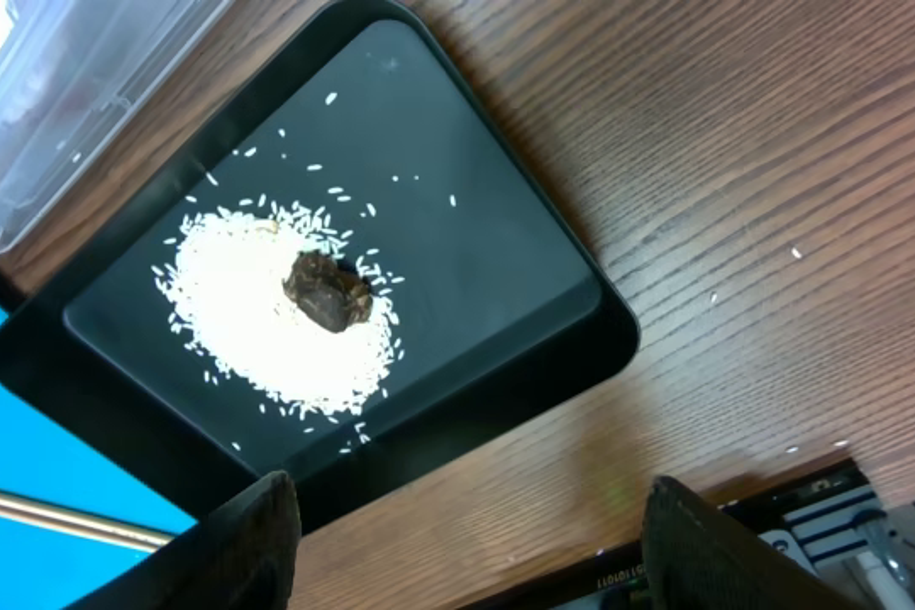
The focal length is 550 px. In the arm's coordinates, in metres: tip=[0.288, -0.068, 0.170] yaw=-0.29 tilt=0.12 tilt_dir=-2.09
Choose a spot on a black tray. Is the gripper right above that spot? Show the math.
Black tray: at (531, 338)
Where the gripper would land: (481, 177)
Gap right in the image ≈ 0.027 m
Gap up in the image ≈ -0.086 m
Image right, in the arm's axes = (cos(yaw), sin(yaw)) = (cos(-0.29), sin(-0.29)) = (0.958, -0.286)
Image up, in the arm's axes = (-sin(yaw), cos(yaw)) = (0.286, 0.958)
Move = gap right * image right + gap up * image up = 0.027 * (0.958, -0.286) + (-0.086) * (0.286, 0.958) = (0.001, -0.090) m
Target = tip + move = (0.288, -0.068) + (0.001, -0.090) = (0.289, -0.158) m
Distance to move = sqrt(0.001^2 + (-0.090)^2) = 0.090 m
Lined up (within 0.02 m)? 0.090 >= 0.02, so no
